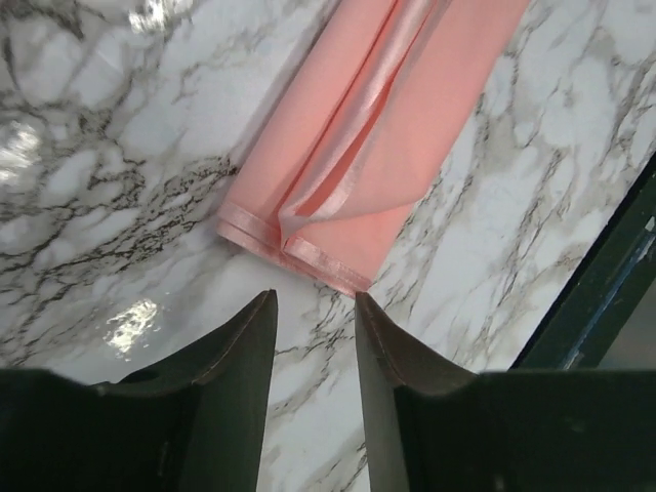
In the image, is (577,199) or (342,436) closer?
(342,436)

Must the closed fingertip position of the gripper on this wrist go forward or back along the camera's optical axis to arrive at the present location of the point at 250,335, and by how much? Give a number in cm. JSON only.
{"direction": "back", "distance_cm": 4.8}

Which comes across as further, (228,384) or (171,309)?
(171,309)

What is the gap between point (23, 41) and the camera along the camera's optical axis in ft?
0.434

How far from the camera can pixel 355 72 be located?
180 millimetres

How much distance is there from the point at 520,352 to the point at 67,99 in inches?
14.17

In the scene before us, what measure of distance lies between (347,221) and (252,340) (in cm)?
10.3

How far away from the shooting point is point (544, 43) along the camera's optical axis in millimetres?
261

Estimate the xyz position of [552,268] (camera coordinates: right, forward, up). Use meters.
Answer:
(0.189, 0.338, -0.015)

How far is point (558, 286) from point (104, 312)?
0.349 metres

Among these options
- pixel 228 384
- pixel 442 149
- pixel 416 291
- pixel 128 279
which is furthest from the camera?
pixel 416 291

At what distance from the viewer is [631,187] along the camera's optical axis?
37.4 cm

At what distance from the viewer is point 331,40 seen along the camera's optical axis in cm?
17.5

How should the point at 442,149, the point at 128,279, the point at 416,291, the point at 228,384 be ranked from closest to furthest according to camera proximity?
the point at 228,384 → the point at 128,279 → the point at 442,149 → the point at 416,291

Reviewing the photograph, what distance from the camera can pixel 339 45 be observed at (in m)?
0.175

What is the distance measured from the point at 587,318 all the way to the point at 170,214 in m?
0.400

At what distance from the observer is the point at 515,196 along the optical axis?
0.287 m

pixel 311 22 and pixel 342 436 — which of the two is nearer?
pixel 311 22

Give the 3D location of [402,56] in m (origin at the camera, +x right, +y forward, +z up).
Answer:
(0.033, 0.184, 0.090)

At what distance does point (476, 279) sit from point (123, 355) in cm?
22.8

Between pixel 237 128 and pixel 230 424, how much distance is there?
0.428 ft

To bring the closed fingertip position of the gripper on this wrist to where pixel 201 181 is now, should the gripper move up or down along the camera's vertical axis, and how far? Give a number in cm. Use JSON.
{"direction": "up", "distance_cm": 4.9}

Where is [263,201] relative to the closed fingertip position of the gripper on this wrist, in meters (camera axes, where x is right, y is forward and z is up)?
(-0.023, 0.027, 0.040)

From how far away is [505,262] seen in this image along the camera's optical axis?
302mm

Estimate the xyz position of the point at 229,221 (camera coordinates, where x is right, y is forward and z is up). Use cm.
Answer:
(-4.4, 17.3, 1.2)

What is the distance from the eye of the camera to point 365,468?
11.12 inches

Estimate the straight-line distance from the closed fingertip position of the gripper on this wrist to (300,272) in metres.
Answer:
0.049
